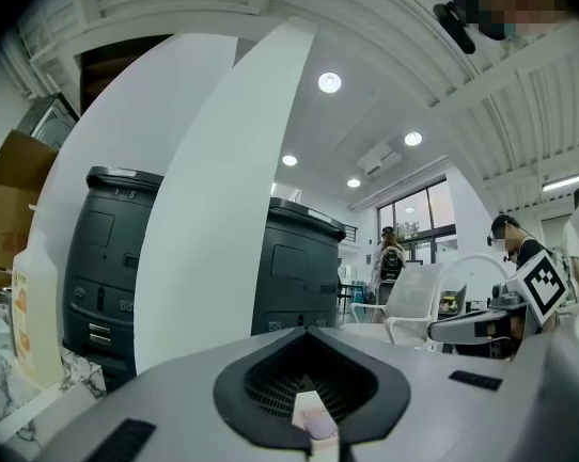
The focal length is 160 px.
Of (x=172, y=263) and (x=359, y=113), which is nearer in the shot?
(x=172, y=263)

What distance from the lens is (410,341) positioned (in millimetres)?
585

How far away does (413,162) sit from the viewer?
4.607 metres

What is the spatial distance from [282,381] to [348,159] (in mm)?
6128

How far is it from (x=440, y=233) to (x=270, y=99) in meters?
6.160

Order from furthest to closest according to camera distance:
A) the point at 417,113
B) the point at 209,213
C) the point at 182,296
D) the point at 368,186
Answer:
the point at 368,186, the point at 417,113, the point at 209,213, the point at 182,296

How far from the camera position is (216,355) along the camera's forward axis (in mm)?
63

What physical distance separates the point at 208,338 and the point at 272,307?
0.345m

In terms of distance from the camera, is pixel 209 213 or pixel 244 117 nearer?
pixel 209 213

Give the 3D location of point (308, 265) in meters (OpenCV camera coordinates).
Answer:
(0.079, 0.147, 0.673)

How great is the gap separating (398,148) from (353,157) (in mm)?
1583

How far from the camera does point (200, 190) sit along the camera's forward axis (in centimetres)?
28.4

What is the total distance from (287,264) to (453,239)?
5959 mm

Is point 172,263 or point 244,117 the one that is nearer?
point 172,263

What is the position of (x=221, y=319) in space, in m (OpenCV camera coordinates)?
(-0.122, 0.154, 0.250)

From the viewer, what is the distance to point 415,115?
10.535ft

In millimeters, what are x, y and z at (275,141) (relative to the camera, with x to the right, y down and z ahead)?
(-36, -214, 363)

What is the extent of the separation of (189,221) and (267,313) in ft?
1.413

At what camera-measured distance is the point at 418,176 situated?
483.9 centimetres

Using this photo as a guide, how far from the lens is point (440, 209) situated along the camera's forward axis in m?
4.217

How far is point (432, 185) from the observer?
463.5 centimetres

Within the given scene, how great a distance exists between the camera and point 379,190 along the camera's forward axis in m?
6.069

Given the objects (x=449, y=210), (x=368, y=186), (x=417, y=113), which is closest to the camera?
(x=417, y=113)
